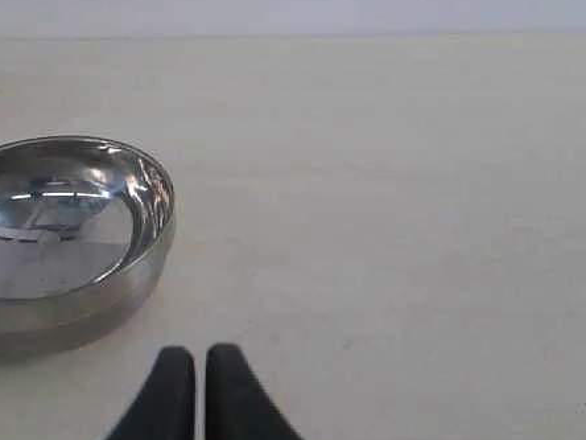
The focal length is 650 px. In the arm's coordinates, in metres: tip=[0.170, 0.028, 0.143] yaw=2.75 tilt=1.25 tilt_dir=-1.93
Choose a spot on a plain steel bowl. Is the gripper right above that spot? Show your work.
Plain steel bowl: at (36, 238)
Going straight down, the gripper lands: below the image
Gap right in the image: about -0.107 m
Gap up in the image: about 0.223 m
Image right, in the arm's axes = (cos(yaw), sin(yaw)) = (cos(2.75), sin(2.75)) = (-0.924, 0.382)
Image up, in the arm's axes = (-sin(yaw), cos(yaw)) = (-0.382, -0.924)
Move = gap right * image right + gap up * image up = -0.107 * (-0.924, 0.382) + 0.223 * (-0.382, -0.924) = (0.014, -0.247) m
Target = tip + move = (0.170, 0.028) + (0.014, -0.247) = (0.184, -0.219) m
Distance to move = sqrt(0.014^2 + (-0.247)^2) = 0.247 m
Lined up (within 0.02 m)? 0.247 >= 0.02, so no
